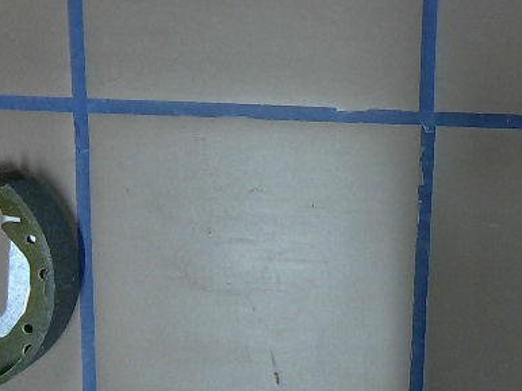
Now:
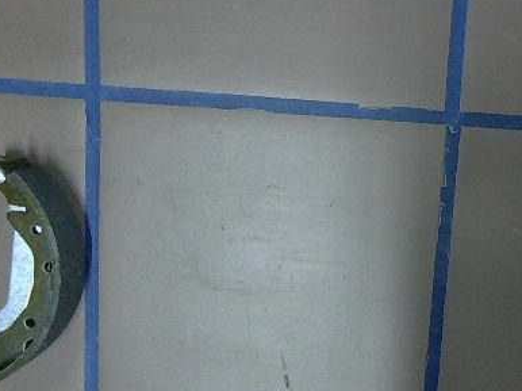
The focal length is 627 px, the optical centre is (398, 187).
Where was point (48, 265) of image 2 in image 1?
[43, 273]
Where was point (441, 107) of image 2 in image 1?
[416, 108]
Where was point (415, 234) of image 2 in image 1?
[396, 232]
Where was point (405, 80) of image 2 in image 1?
[379, 83]
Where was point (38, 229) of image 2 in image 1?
[32, 238]
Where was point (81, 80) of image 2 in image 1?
[69, 94]
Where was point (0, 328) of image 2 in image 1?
[0, 334]
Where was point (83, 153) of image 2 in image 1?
[73, 164]
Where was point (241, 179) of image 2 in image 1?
[225, 184]
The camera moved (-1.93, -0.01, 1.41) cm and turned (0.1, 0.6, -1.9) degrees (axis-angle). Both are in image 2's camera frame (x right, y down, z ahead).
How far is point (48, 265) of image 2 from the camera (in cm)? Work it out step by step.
Same point in image 1: (43, 273)
Lens distortion: small
Without the rotation = (43, 273) rotated by (-0.1, -0.6, 1.9) degrees = (31, 263)
Disparity in x = 31 - 48 = -17 px
Pixels from centre = 31 - 398 = -367 px
Depth = (focal length · move right - pixels from centre · move ahead) / disparity = (627 · (-1.93) - (-367) · 1.41) / (-17) = (-1210.11 - (-517.47)) / (-17) = -692.64 / (-17) = 40.7 cm
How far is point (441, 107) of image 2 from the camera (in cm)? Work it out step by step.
Same point in image 1: (416, 108)
Lens distortion: small
Without the rotation = (416, 108) rotated by (-0.1, -0.6, 1.9) degrees = (412, 110)
Disparity in x = 412 - 441 = -29 px
Pixels from centre = 412 - 398 = 14 px
Depth = (focal length · move right - pixels from centre · move ahead) / disparity = (627 · (-1.93) - 14 · 1.41) / (-29) = (-1210.11 - 19.74) / (-29) = -1229.85 / (-29) = 42.4 cm
